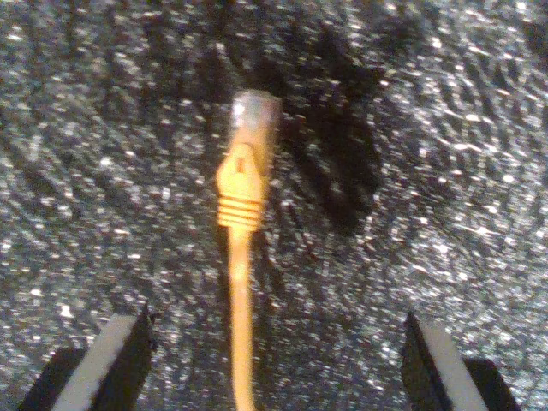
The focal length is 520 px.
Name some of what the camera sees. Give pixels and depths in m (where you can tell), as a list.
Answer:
- black foam mat [445, 171]: 0.149 m
- cable [237, 258]

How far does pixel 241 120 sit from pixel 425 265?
0.075 m

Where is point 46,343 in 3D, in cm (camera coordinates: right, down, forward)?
(-7.9, 4.8, 17.8)

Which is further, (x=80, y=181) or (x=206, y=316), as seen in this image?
(x=206, y=316)

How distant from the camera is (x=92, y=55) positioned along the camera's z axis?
0.131m

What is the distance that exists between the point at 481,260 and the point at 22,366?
0.159 meters

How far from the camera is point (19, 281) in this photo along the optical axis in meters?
0.165

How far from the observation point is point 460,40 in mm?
131

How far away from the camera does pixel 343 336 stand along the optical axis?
179 millimetres

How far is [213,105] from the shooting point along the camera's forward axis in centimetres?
13.8

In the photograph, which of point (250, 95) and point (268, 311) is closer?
point (250, 95)

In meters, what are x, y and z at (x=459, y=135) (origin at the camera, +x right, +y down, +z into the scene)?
(0.049, -0.019, 0.143)

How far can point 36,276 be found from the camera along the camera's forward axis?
6.46 inches

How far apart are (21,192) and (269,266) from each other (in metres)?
0.075

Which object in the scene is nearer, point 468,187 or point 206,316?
point 468,187

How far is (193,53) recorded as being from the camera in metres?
0.131

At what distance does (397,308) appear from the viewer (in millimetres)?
174

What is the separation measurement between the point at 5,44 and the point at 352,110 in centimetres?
8.9
